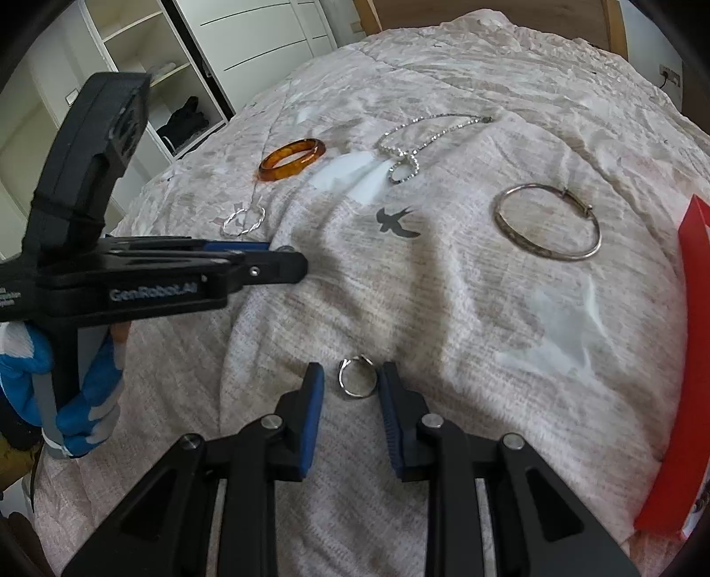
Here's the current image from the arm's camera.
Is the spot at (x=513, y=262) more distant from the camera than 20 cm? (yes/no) No
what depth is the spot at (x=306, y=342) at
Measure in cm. 12.8 cm
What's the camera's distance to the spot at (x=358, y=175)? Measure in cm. 19.0 cm
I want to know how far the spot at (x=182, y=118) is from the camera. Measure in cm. 89.3 cm
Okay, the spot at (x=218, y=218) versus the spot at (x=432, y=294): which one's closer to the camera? The spot at (x=432, y=294)
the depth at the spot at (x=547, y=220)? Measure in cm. 12.0 cm
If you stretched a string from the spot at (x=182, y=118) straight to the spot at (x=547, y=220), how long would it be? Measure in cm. 144.5 cm
